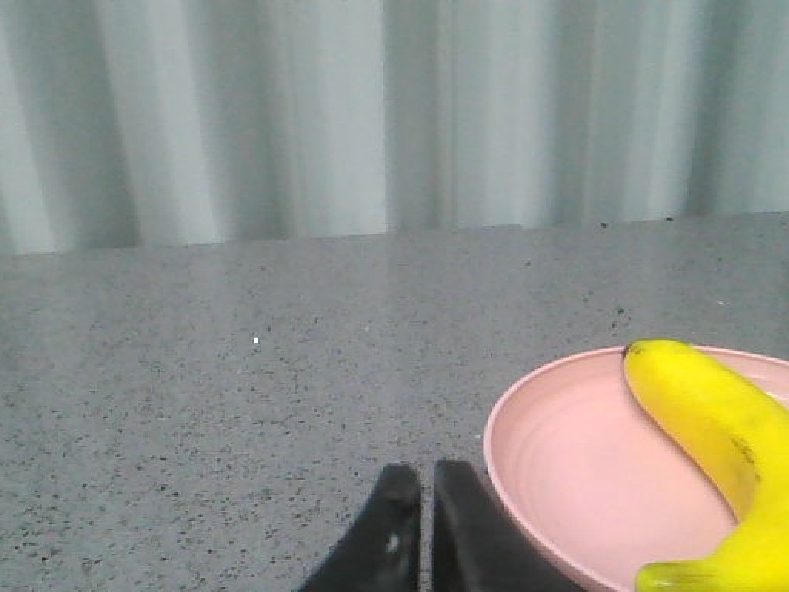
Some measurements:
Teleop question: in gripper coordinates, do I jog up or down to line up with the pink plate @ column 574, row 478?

It's down in the gripper's frame.

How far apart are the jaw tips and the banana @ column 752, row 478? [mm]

I'd put it at 220 mm.

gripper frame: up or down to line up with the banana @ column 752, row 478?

It's down.

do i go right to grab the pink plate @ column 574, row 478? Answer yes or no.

Yes.

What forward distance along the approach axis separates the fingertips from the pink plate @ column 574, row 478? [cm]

That'd be 20.9 cm.

